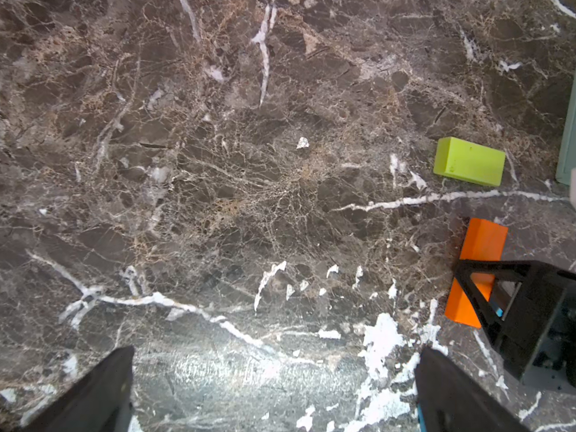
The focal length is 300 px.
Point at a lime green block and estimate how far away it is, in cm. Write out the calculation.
Location: (469, 162)
Edges: (465, 180), (473, 143)
Apparent span = sqrt((473 - 465)**2 + (180 - 143)**2) = 38 px
Actual span ~ 3.1 cm
Depth = focal length * actual span / apparent span = 300 * 3.1 / 38 = 24.5 cm
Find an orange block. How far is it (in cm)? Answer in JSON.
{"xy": [484, 243], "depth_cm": 26.5}
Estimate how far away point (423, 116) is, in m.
0.264
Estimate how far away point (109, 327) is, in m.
0.211
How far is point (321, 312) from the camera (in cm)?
24.9
